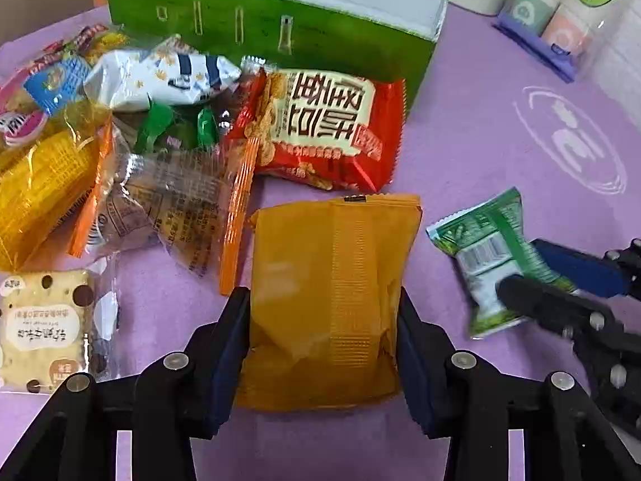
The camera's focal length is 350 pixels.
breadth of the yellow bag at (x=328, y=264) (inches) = 1.8
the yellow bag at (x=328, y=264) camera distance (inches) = 4.2
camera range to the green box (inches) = 7.4
